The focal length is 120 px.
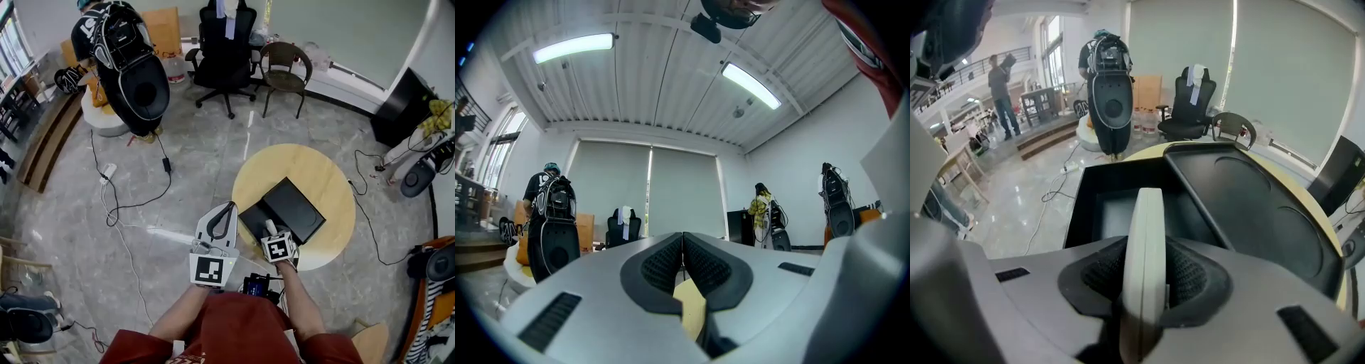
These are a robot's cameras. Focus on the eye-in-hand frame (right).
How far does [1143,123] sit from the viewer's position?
1953mm

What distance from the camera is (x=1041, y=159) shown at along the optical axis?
1.719 meters

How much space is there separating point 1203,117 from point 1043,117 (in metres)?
3.829

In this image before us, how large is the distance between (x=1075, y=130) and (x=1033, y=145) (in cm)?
91.0

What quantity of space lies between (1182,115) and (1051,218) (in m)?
2.028

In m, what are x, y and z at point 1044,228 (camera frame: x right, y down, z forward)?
(-0.795, 0.403, 0.896)

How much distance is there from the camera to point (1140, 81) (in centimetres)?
173.8

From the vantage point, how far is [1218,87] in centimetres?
133.8

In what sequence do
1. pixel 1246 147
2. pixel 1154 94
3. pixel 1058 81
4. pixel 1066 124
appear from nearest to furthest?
pixel 1246 147, pixel 1154 94, pixel 1066 124, pixel 1058 81

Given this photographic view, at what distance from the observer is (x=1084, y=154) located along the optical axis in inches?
70.42

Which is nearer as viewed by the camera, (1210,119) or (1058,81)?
(1210,119)

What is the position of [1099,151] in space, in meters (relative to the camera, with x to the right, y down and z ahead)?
(-0.586, -0.465, 1.832)

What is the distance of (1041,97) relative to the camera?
246.8cm

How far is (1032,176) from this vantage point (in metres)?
1.413

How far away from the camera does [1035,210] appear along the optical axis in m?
1.026

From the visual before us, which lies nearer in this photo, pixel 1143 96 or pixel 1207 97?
pixel 1207 97

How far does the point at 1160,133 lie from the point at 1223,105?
1.133 m

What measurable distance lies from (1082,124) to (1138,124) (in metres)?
0.982

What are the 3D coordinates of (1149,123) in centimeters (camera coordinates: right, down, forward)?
(18.8, -98.2, 191.2)

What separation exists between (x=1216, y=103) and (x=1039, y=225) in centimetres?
272.2

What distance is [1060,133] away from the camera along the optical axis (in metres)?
2.298

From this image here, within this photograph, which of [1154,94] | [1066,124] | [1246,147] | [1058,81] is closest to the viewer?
[1246,147]

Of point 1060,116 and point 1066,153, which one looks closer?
point 1066,153
